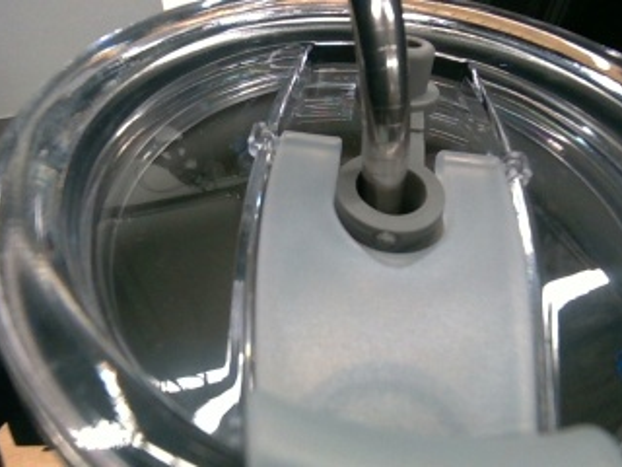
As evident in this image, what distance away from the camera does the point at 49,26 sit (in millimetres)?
1438

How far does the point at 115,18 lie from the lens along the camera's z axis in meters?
1.483

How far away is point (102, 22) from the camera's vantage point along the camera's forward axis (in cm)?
147.5

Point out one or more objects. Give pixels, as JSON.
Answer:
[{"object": "metal straw", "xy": [380, 88]}, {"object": "clear lid", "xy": [156, 253]}]

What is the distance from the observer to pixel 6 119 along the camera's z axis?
1557 millimetres
